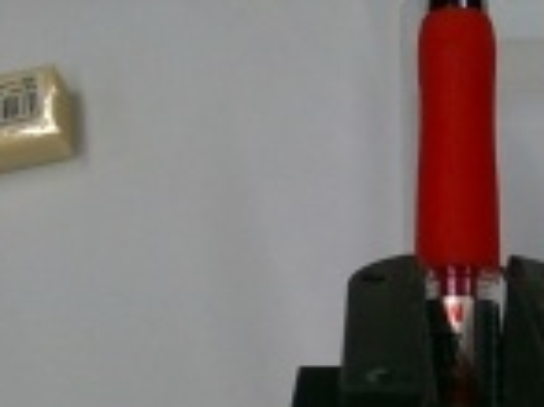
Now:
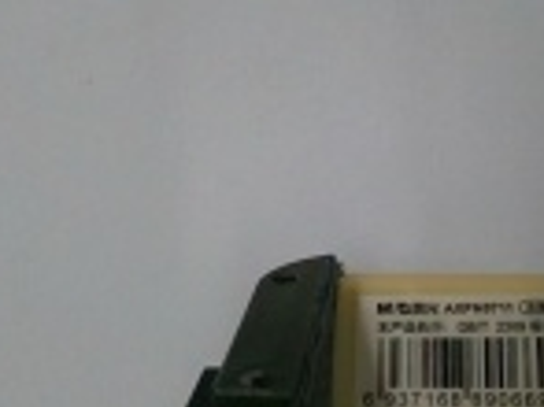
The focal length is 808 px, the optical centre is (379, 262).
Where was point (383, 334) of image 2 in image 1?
out of view
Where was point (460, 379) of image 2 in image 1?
out of view
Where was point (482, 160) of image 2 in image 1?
[29, 36]
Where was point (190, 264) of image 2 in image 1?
out of view
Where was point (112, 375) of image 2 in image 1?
out of view
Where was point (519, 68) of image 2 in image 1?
out of view
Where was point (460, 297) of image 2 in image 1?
out of view
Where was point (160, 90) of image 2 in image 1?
out of view
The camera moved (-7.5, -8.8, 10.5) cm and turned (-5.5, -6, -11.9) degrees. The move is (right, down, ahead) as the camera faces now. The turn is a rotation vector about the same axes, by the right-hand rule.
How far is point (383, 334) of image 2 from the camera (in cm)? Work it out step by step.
In image 1: out of view, so can't triangulate
Estimated depth ≈ 9.8 cm
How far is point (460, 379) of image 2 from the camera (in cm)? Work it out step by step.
In image 1: out of view, so can't triangulate
Estimated depth ≈ 10.1 cm
